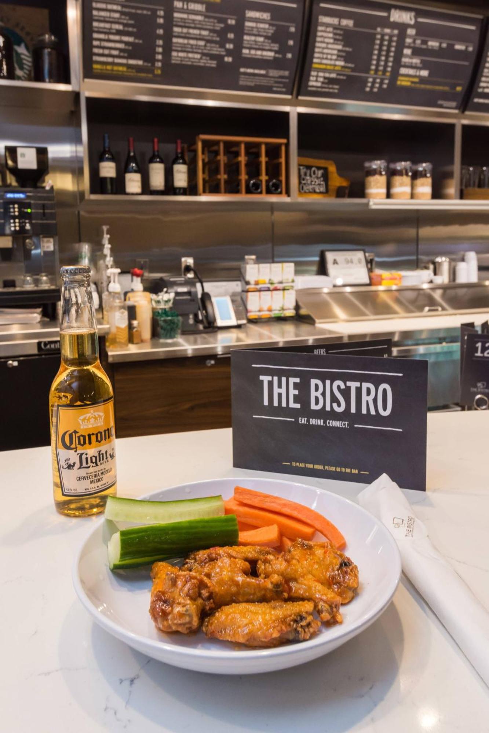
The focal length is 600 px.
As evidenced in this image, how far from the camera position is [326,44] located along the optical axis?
3254 millimetres

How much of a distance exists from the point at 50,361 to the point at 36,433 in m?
0.34

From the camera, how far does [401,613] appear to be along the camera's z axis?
687 mm

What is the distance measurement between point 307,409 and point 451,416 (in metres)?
0.57

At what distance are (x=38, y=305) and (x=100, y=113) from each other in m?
1.07

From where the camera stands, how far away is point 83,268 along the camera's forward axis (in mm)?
860

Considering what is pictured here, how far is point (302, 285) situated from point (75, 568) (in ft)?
9.81

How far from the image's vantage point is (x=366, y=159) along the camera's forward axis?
3840 millimetres

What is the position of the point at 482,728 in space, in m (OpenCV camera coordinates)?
(0.21, 0.31, 0.52)

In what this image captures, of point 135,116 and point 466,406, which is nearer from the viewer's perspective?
point 466,406

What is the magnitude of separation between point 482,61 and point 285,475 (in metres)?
3.49

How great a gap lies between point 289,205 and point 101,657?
3.27m

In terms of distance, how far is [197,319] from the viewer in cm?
310

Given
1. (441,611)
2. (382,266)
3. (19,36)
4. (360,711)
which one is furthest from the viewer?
(382,266)

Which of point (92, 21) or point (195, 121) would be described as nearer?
point (92, 21)

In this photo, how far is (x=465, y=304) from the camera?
3.78 m

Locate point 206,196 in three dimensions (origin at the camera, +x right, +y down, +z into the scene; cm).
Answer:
(-19, -87, 305)

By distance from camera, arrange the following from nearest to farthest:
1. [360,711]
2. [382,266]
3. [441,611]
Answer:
[360,711] → [441,611] → [382,266]

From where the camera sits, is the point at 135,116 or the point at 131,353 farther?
the point at 135,116

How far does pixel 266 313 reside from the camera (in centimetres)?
335

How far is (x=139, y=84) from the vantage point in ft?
9.62

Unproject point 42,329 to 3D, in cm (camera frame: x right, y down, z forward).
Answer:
(-89, -16, 261)

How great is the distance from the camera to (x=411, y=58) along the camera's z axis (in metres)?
3.43
